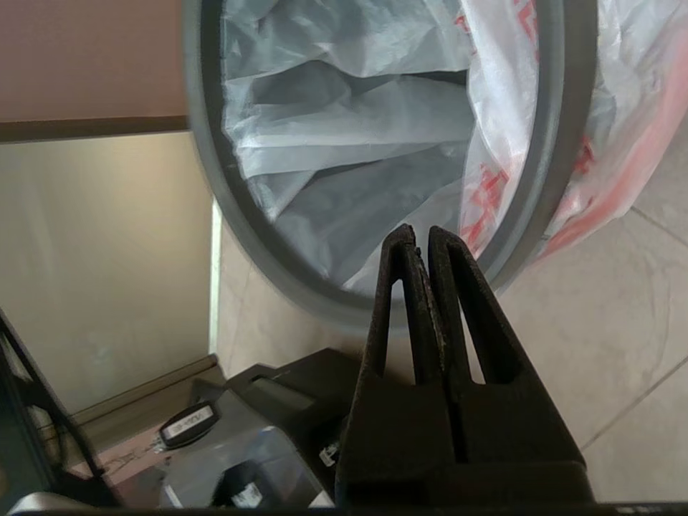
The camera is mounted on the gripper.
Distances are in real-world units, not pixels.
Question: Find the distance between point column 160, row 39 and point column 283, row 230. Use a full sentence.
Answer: In the real scene, point column 160, row 39 and point column 283, row 230 are separated by 15.3 inches, point to point.

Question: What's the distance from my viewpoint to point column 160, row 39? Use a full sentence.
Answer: The camera sees point column 160, row 39 at a depth of 22.4 inches.

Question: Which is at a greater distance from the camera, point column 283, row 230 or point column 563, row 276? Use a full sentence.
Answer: As for point column 283, row 230 and point column 563, row 276, the farther away is point column 563, row 276.

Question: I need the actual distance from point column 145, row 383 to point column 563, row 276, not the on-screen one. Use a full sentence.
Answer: Between point column 145, row 383 and point column 563, row 276, the distance is 45.0 inches.

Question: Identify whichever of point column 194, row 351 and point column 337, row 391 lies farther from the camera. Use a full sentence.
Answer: Of the pair point column 194, row 351 and point column 337, row 391, the one farther out is point column 194, row 351.

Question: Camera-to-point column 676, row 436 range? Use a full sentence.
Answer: By my estimate, point column 676, row 436 is 15.5 inches from the camera.

